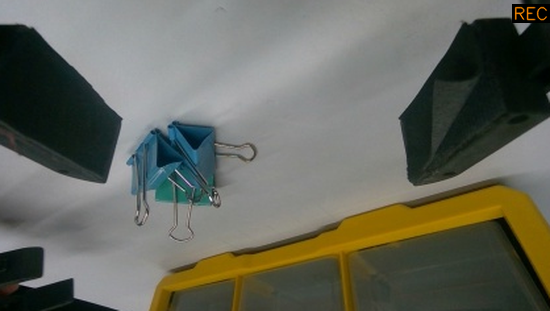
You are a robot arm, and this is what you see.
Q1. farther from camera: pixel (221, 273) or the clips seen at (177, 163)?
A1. pixel (221, 273)

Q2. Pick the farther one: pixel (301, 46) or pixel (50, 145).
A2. pixel (301, 46)

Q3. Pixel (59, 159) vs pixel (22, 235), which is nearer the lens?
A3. pixel (59, 159)

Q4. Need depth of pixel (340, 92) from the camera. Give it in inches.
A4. 6.3

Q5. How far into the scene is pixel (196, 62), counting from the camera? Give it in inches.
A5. 5.9

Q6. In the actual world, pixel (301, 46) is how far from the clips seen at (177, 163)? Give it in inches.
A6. 4.2

